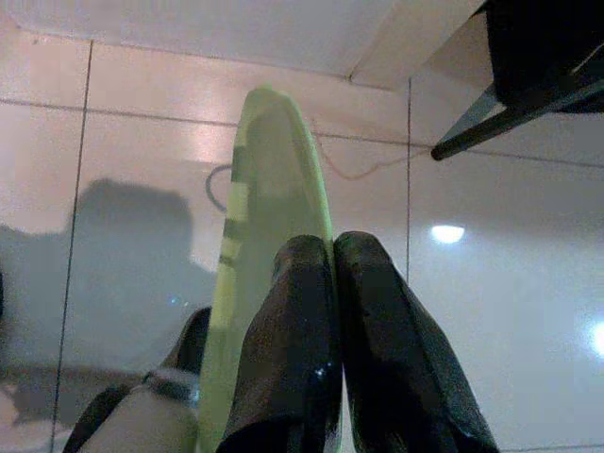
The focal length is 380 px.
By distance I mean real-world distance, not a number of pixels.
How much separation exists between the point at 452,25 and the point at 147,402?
0.585m

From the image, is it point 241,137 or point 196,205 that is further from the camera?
point 196,205

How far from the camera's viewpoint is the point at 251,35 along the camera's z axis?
0.608 metres

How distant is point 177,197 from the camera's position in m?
0.601

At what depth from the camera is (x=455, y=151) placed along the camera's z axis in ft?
2.164

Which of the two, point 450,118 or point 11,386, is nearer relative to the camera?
point 11,386

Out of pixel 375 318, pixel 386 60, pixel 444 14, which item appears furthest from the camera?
pixel 386 60

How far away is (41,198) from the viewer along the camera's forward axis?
0.565 meters

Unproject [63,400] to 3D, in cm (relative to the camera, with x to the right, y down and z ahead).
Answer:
(-35.2, 26.4, 56.0)

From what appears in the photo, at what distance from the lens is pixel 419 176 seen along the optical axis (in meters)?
0.686

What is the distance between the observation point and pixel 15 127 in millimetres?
567

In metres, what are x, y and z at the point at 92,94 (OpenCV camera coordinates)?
(-0.325, -0.198, 0.590)

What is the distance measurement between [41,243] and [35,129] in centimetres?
17.3

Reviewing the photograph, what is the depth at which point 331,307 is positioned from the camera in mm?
66

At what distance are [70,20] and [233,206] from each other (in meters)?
0.565

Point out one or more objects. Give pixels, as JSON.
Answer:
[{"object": "pale green plate", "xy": [269, 217]}]

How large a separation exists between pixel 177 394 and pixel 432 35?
57.8 centimetres

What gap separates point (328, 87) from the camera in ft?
2.159
